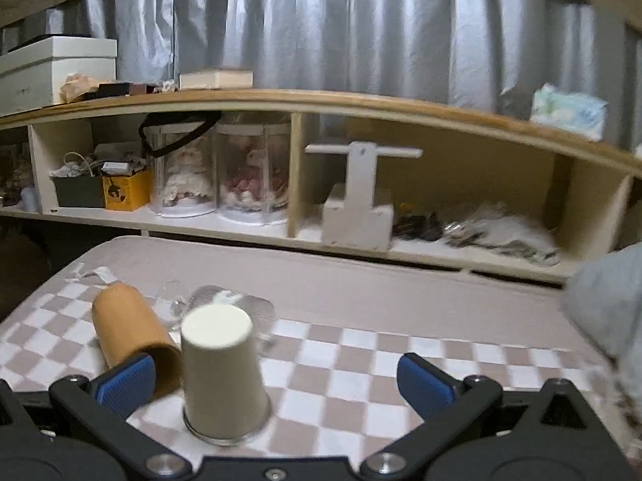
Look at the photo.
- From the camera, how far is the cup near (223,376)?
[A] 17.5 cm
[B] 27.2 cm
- [B] 27.2 cm
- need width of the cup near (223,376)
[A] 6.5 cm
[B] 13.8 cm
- [A] 6.5 cm
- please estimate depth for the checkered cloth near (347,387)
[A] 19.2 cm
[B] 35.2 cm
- [B] 35.2 cm
